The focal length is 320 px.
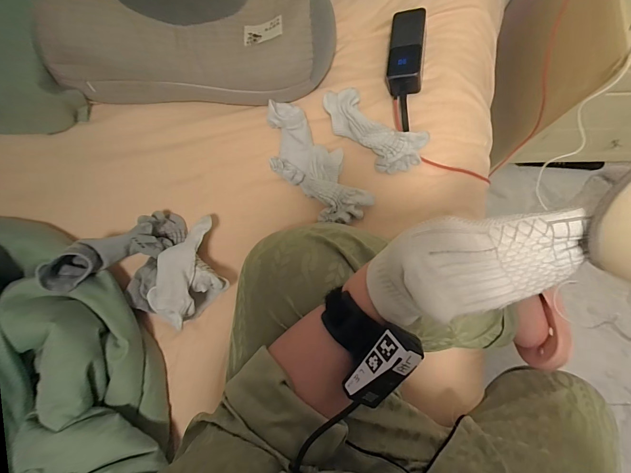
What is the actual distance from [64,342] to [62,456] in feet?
0.48

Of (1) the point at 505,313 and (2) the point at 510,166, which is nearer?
(1) the point at 505,313

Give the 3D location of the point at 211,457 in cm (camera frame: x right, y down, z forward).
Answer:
(-8.1, 17.3, 24.8)

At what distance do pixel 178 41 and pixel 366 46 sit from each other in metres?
0.32

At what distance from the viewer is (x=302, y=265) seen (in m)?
0.35

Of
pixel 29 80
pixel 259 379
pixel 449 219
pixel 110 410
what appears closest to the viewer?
pixel 449 219

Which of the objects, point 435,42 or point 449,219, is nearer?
point 449,219

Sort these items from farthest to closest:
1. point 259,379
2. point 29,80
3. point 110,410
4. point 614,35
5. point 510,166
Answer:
1. point 510,166
2. point 614,35
3. point 29,80
4. point 110,410
5. point 259,379

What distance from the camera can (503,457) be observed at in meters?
0.40

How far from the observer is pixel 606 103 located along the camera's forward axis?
762mm

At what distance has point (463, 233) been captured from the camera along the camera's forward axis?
206 mm

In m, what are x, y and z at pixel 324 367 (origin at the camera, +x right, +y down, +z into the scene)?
(0.008, 0.117, 0.283)

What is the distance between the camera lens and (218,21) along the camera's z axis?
0.51 meters

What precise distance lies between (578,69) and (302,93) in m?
0.55

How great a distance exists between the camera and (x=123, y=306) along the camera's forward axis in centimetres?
50.2

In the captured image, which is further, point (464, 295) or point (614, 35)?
point (614, 35)

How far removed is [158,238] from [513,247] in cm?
48.6

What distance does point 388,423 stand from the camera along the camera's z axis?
14.51 inches

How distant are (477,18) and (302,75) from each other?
0.34 metres

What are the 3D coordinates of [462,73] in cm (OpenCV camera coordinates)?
(25.6, -28.5, 55.5)

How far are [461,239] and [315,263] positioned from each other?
0.18 metres

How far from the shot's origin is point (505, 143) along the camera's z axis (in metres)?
0.90

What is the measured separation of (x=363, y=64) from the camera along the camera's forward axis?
573 millimetres
